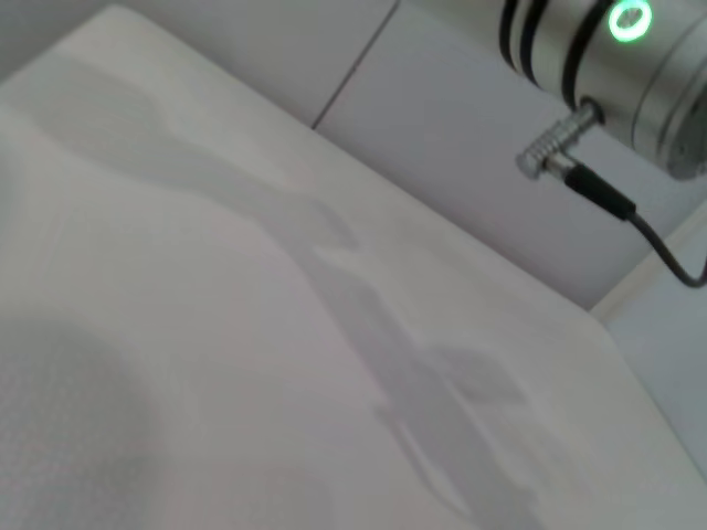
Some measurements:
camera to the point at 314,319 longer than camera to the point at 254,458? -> Yes
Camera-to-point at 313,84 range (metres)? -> 0.549 meters.
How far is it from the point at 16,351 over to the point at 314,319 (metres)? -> About 0.155 meters, straight-line.
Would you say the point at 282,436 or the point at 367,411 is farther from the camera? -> I think the point at 367,411.
